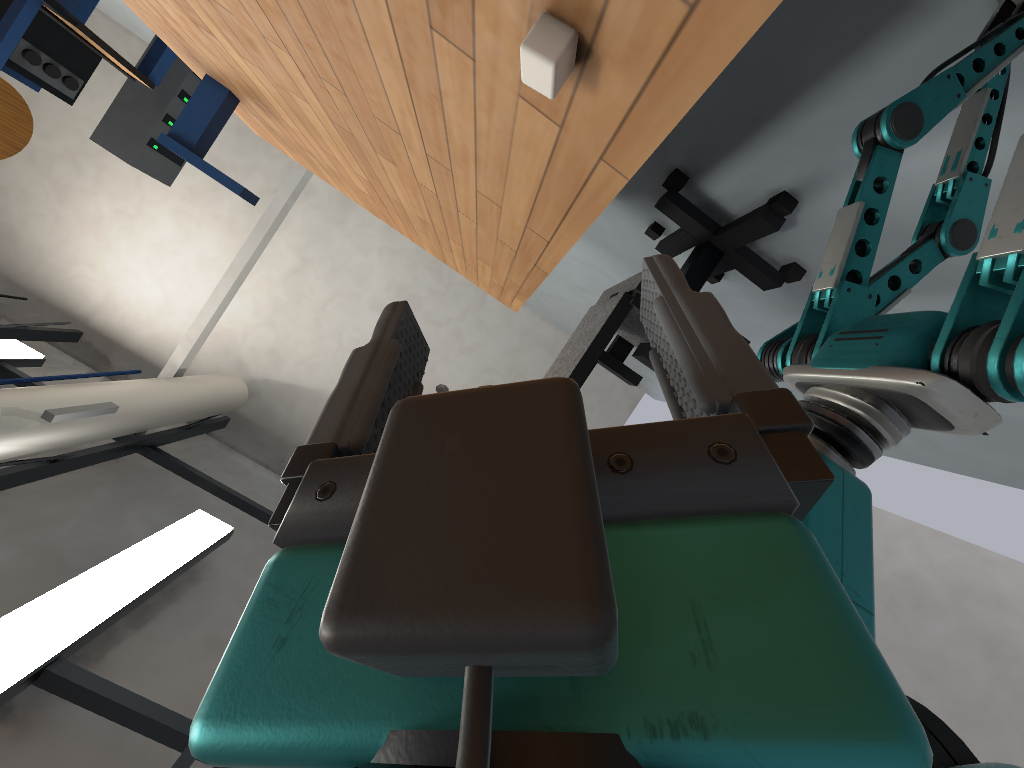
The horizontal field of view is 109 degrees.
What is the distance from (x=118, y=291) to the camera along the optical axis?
17.441 feet

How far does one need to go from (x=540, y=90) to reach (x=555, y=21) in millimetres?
55

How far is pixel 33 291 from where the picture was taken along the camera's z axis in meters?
5.22

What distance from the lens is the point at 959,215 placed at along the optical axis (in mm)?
645

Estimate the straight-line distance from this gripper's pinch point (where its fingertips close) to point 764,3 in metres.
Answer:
0.32

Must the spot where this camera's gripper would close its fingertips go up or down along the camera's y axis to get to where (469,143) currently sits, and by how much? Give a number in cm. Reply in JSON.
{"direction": "up", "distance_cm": 42.3}

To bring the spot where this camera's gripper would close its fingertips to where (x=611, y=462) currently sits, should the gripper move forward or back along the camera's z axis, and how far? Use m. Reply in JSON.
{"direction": "back", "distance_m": 0.087}

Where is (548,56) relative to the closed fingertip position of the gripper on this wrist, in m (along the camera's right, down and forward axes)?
(0.031, -0.293, 0.207)

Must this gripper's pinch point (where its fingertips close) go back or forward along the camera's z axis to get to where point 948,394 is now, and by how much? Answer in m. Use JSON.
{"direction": "forward", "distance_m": 0.237}

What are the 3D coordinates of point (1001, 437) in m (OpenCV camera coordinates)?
(2.454, 0.268, 1.825)

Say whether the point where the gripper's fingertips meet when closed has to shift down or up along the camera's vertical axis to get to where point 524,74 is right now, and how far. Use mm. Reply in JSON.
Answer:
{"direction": "up", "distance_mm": 302}

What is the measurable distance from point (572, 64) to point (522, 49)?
60 millimetres

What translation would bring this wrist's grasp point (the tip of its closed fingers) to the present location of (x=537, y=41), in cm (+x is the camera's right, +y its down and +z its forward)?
(2.0, -30.9, 20.8)

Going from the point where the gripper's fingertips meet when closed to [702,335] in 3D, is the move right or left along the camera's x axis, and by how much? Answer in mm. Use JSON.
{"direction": "right", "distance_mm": 47}

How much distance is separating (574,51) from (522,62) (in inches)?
2.15

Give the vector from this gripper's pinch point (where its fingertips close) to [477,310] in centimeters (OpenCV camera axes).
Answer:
(-55.5, -113.9, 564.6)

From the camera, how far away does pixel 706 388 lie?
3.51 inches

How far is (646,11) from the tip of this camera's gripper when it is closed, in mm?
346

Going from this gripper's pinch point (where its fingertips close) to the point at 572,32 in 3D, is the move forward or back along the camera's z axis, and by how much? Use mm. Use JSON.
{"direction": "forward", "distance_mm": 206}

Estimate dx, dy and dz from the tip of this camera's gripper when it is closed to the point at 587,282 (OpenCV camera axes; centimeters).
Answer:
(68.1, -89.1, 315.7)
